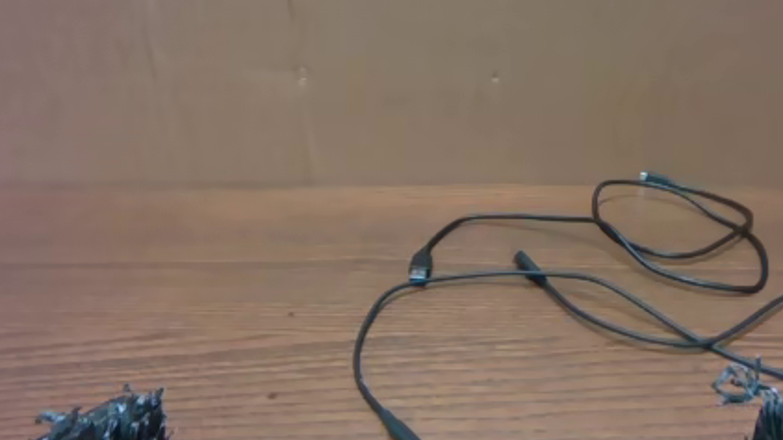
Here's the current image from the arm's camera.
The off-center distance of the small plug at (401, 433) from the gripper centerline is 3.2 centimeters left.
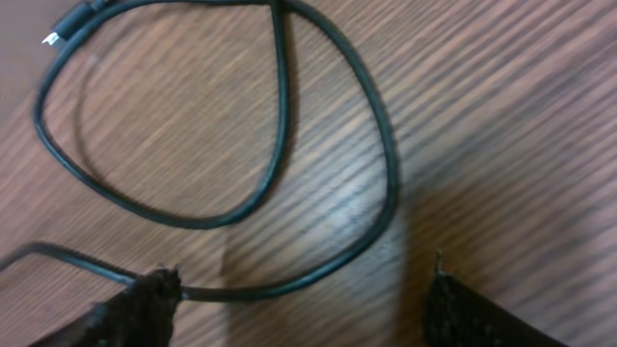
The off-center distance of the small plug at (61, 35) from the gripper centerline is 13.0 centimeters left.
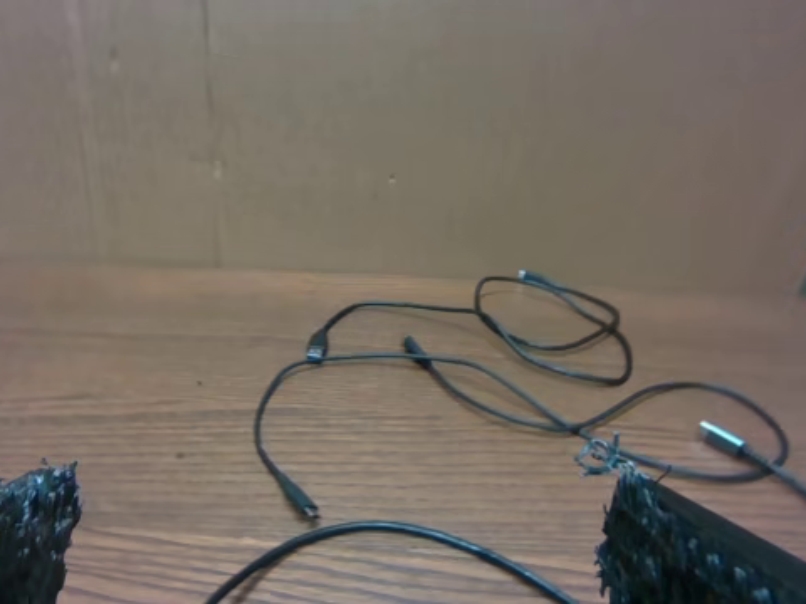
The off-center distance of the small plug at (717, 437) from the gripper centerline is 25.7 centimeters right.
